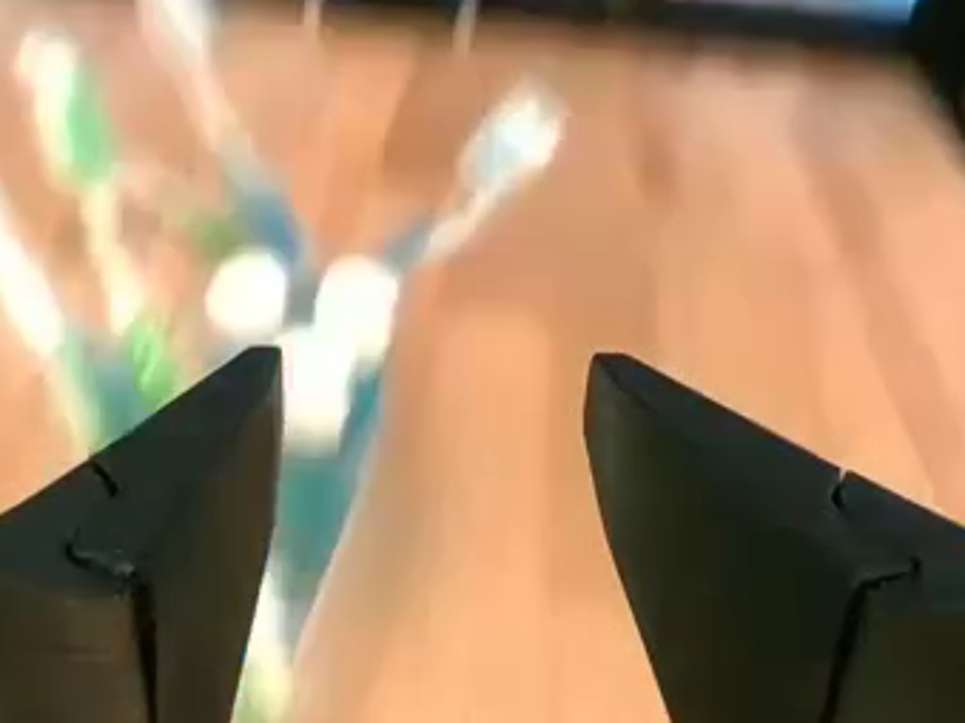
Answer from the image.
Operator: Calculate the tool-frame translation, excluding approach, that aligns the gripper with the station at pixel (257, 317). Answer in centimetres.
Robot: The in-plane displacement from the gripper axis to the station at pixel (257, 317) amounts to 3.7cm to the left and 6.0cm down.
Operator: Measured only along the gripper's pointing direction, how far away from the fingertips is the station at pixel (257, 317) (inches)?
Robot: The remaining forward travel before the fingers are even with the station at pixel (257, 317) is 5.7in.
